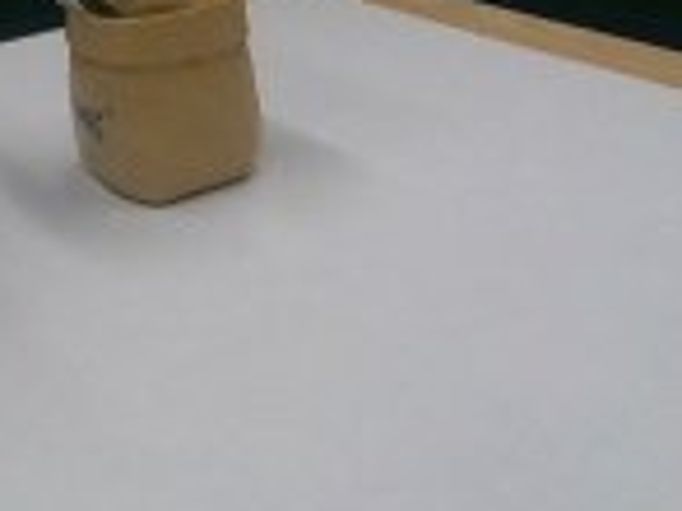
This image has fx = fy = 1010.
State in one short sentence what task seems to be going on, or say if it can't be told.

No task can be made out, as nothing is being gripped or moved.

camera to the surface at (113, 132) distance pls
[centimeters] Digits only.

38.4

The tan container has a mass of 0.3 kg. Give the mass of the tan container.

0.3 kg

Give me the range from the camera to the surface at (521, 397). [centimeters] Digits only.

28.4

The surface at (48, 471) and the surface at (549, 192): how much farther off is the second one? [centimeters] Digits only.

13.5

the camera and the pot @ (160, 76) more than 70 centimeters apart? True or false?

False

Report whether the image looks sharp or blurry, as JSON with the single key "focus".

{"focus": "blurry"}

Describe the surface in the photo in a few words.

Plain white tabletop with a wooden edge

